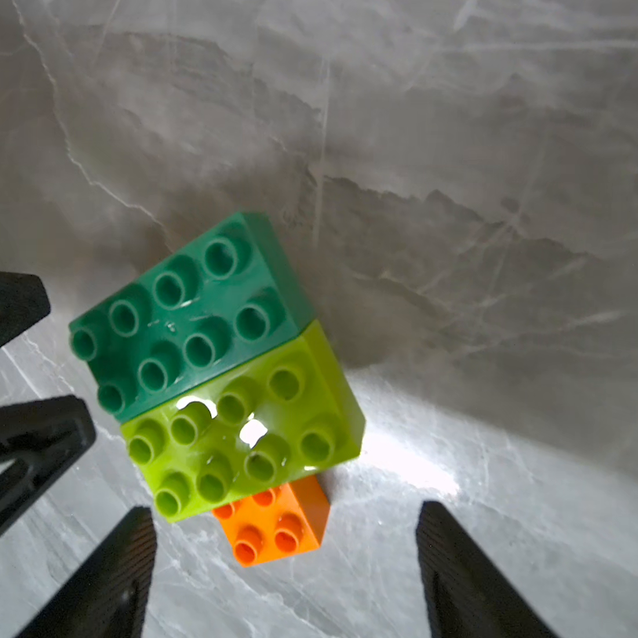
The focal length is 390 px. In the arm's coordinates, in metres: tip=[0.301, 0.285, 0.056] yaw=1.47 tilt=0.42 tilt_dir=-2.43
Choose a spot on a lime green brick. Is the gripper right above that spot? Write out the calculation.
Lime green brick: at (264, 425)
Spot straight below the gripper: (318, 434)
Error right in the image: about -0.006 m
Error up in the image: about 0.020 m
Image right, in the arm's axes = (cos(yaw), sin(yaw)) = (cos(1.47), sin(1.47)) = (0.101, 0.995)
Image up, in the arm's axes = (-sin(yaw), cos(yaw)) = (-0.995, 0.101)
Move = error right * image right + error up * image up = -0.006 * (0.101, 0.995) + 0.020 * (-0.995, 0.101) = (-0.021, -0.004) m
Goal = tip + move = (0.301, 0.285) + (-0.021, -0.004) = (0.280, 0.281) m
Length of the move = sqrt((-0.021)^2 + (-0.004)^2) = 0.021 m
Lined up (within 0.02 m)? 0.021 >= 0.02, so no
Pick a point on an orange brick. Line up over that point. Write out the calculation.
Orange brick: at (276, 521)
Spot straight below the gripper: (318, 434)
Error right in the image: about -0.009 m
Error up in the image: about -0.021 m
Image right, in the arm's axes = (cos(yaw), sin(yaw)) = (cos(1.47), sin(1.47)) = (0.101, 0.995)
Image up, in the arm's axes = (-sin(yaw), cos(yaw)) = (-0.995, 0.101)
Move = error right * image right + error up * image up = -0.009 * (0.101, 0.995) + (-0.021) * (-0.995, 0.101) = (0.020, -0.011) m
Goal = tip + move = (0.301, 0.285) + (0.020, -0.011) = (0.321, 0.274) m
Length of the move = sqrt(0.020^2 + (-0.011)^2) = 0.023 m
Lined up before the move (within 0.02 m)? 0.023 >= 0.02, so no
